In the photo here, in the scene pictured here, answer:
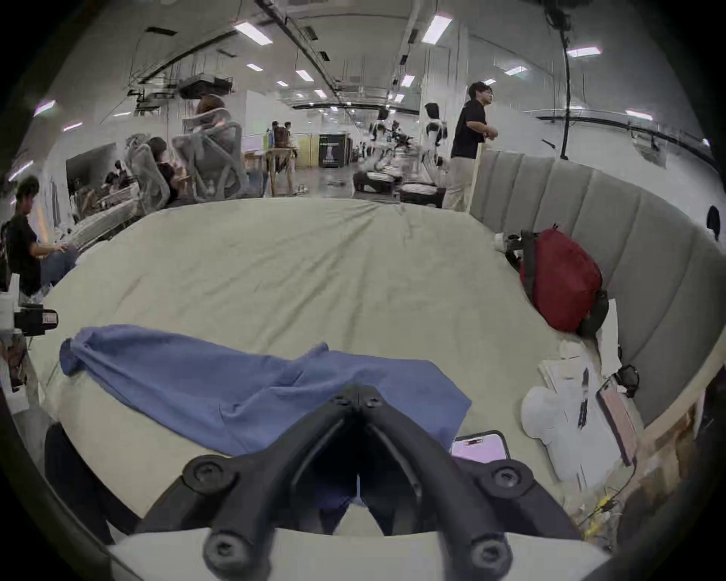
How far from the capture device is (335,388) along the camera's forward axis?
6.91 inches

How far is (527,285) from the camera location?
1.345 feet

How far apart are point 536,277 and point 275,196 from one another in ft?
6.867

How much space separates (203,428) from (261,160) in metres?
1.818

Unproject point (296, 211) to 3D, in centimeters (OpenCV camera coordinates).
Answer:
(-25.4, -30.1, 76.1)

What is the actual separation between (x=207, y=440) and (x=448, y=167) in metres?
3.702

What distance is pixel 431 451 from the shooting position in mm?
55

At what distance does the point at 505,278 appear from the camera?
0.472 metres

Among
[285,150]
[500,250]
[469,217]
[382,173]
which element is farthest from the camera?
[382,173]

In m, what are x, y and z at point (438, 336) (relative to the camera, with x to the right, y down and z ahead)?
(0.113, 0.069, 0.309)

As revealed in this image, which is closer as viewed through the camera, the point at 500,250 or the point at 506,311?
the point at 506,311

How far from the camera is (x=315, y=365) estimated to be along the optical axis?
0.198m

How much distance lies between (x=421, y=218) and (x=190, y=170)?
5.006ft

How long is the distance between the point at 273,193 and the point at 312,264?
175.6 cm

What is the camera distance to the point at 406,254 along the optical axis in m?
0.515

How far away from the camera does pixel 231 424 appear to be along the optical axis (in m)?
0.149

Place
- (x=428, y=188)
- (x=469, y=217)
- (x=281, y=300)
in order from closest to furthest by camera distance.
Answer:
(x=281, y=300), (x=469, y=217), (x=428, y=188)

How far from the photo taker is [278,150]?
1.599 meters

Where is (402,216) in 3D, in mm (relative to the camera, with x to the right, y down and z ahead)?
(153, -289, 798)

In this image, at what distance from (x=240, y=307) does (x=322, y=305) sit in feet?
0.456

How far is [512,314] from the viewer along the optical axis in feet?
1.183

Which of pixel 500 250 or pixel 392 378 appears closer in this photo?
pixel 392 378
